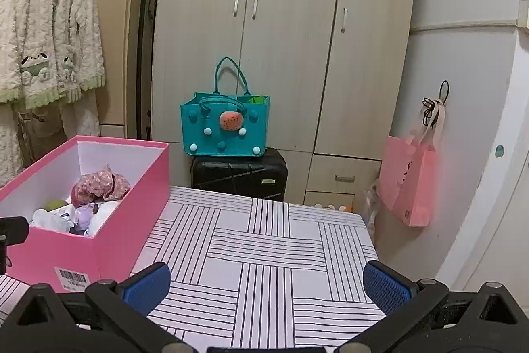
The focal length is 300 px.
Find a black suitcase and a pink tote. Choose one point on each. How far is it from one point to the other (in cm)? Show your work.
Black suitcase: at (240, 172), depth: about 107.6 cm
Pink tote: at (406, 178), depth: about 99.3 cm
Gap across the image: about 59.5 cm
Depth gap = 107.6 - 99.3 = 8.3 cm
Straight-line distance = sqrt(gap across the image^2 + depth gap^2) = sqrt(59.5^2 + 8.3^2) = 60.1 cm
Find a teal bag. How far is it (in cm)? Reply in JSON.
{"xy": [224, 124], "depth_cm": 98.7}
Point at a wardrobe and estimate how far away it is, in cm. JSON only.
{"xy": [286, 17], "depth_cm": 102.0}
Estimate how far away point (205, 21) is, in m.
1.003
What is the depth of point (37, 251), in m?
0.272
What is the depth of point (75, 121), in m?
1.135
